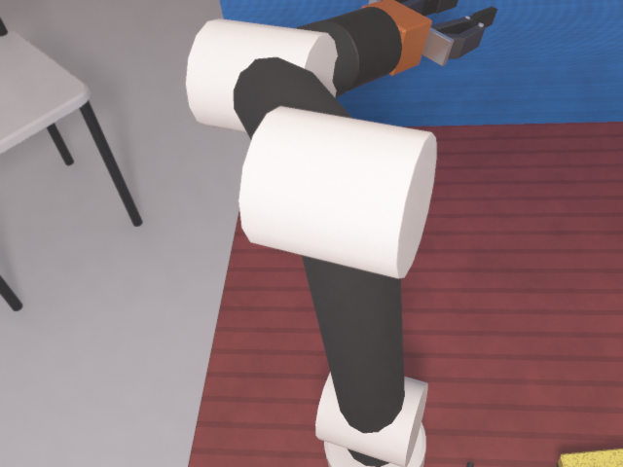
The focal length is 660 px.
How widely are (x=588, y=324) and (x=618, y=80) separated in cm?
37.4

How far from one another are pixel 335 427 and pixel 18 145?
187.5 cm

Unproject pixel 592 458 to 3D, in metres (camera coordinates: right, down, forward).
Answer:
(0.275, 0.221, 0.647)

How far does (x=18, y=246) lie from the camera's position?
184.7 centimetres

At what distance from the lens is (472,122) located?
100.5 centimetres

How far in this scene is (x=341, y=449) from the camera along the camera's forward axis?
667 mm

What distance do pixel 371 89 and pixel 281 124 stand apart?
0.655m

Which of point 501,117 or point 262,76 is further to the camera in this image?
point 501,117

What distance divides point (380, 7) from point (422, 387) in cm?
33.9

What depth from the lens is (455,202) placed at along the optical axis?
91.1 centimetres

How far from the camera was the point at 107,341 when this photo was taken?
161.4 centimetres

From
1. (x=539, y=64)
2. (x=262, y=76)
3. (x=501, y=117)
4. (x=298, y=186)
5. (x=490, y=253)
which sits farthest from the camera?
(x=501, y=117)

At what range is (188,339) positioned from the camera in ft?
5.230

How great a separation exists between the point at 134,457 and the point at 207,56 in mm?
1171

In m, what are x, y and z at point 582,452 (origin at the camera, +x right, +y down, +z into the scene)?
(0.267, 0.217, 0.652)

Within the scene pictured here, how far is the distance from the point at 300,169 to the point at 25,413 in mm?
1415

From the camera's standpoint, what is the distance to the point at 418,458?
65.3 centimetres

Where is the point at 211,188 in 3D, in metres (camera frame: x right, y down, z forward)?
(-0.290, -0.131, 1.920)

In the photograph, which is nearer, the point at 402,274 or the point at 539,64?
the point at 402,274

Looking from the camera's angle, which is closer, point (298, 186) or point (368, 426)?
point (298, 186)

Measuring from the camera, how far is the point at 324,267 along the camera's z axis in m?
0.376

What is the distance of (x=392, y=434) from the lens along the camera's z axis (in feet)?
1.903

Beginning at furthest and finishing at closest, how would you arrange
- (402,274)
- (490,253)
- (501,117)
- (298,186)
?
(501,117), (490,253), (402,274), (298,186)
